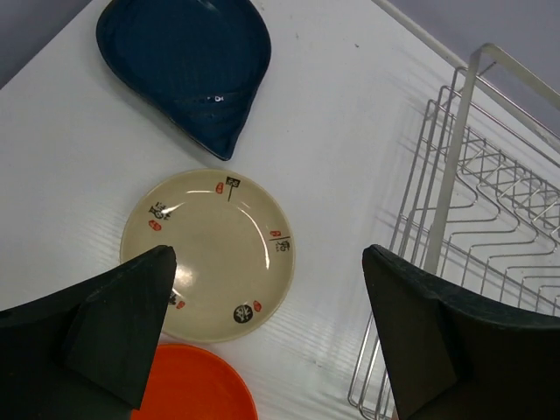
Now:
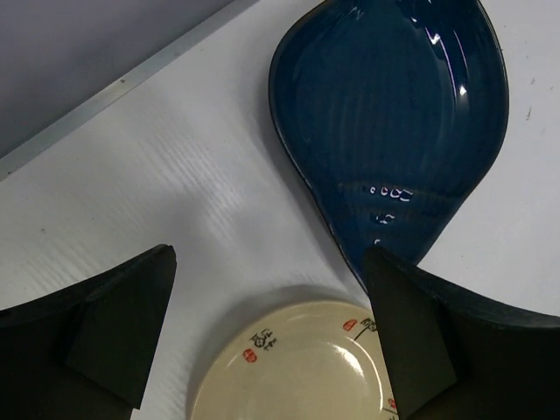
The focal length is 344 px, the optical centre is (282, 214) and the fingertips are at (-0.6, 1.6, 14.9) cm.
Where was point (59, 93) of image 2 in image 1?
out of view
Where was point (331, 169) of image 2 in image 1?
[166, 92]
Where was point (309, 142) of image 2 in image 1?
[143, 77]
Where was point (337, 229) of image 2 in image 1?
[188, 130]
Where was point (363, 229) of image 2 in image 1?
[202, 126]
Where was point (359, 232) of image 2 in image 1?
[200, 128]
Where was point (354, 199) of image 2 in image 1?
[190, 108]
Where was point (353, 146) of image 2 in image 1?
[180, 80]
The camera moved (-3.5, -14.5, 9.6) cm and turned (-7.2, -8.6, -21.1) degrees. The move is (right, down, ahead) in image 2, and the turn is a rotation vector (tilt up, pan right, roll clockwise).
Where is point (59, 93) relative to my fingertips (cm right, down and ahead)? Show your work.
Same point in image 1: out of view, so can't triangulate
Depth ≈ 18.7 cm
Right of the camera ≈ -12.3 cm
Down from the camera ≈ -6.7 cm
Offset = (right, down, depth) - fingertips = (-12.3, -6.7, 18.7) - (-0.6, 1.6, 14.9) = (-11.7, -8.3, 3.8) cm
Between the fingers? no
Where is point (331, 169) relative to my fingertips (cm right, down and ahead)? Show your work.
Same point in image 1: (166, 92)
Lens distortion: small
Without the rotation = (166, 92) rotated by (7.2, 8.6, 21.1) degrees = (275, 20)
Parallax in y = 20 - 169 = -149 px
Pixels from centre = 20 - 214 = -194 px
Depth = (focal length · move down - pixels from centre · move ahead) / parallax = (344 · (-14.5) - (-194) · 9.6) / (-149) = (-4988 - (-1862.4)) / (-149) = -3125.6 / (-149) = 21.0 cm
Right of the camera = (x - centre x) · depth / focal length = (331 - 282) · 21.0 / 344 = 3.0 cm
Down from the camera = (y - centre y) · depth / focal length = (169 - 214) · 21.0 / 344 = -2.7 cm
Offset = (right, down, depth) - fingertips = (3.0, -2.7, 21.0) - (-0.6, 1.6, 14.9) = (3.6, -4.3, 6.1) cm
Between the fingers? no
